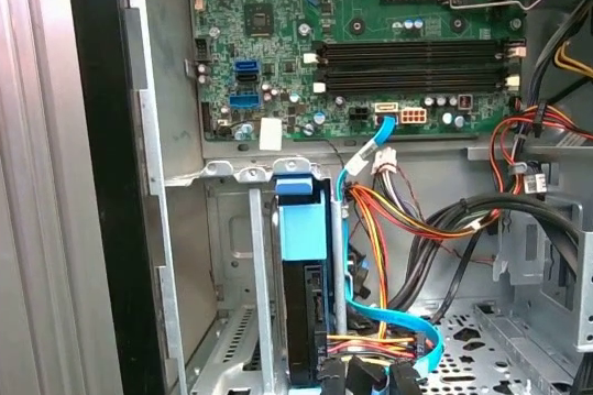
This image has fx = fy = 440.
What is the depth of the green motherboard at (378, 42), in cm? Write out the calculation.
Real size: about 24.1 cm
Opposite edges: (195, 46), (521, 40)
Size in pixels = sqrt((521 - 195)^2 + (46 - 40)^2) = 326 px
Depth = focal length * real size / size in pixels = 440 * 24.1 / 326 = 32.5 cm
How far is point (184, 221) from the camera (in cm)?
29.7
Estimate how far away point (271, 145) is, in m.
0.283
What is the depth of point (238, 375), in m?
0.252
